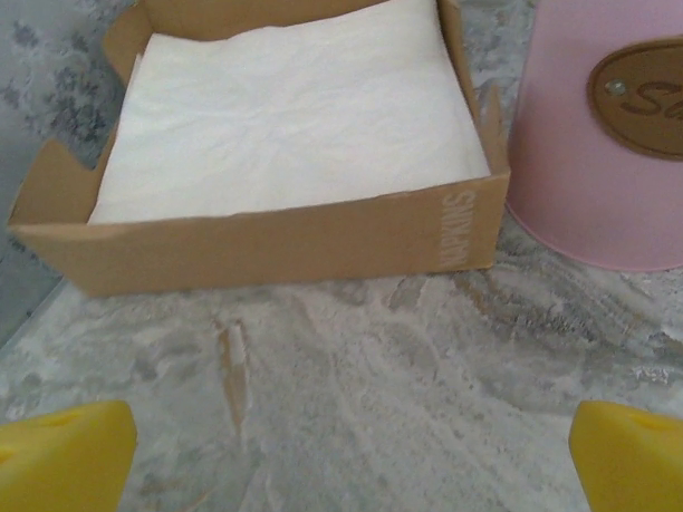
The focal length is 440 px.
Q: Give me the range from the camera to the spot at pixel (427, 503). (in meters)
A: Seen from the camera, the spot at pixel (427, 503) lies at a depth of 0.150 m.
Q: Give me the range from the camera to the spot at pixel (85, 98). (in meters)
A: The range from the camera to the spot at pixel (85, 98) is 0.286 m.
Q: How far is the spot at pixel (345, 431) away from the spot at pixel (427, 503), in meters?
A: The estimated distance from the spot at pixel (427, 503) to the spot at pixel (345, 431) is 0.039 m.
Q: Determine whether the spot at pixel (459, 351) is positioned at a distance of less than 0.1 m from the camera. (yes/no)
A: no
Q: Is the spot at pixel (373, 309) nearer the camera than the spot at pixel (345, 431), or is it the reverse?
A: Between the spot at pixel (373, 309) and the spot at pixel (345, 431), the one closer to the camera is the spot at pixel (345, 431).
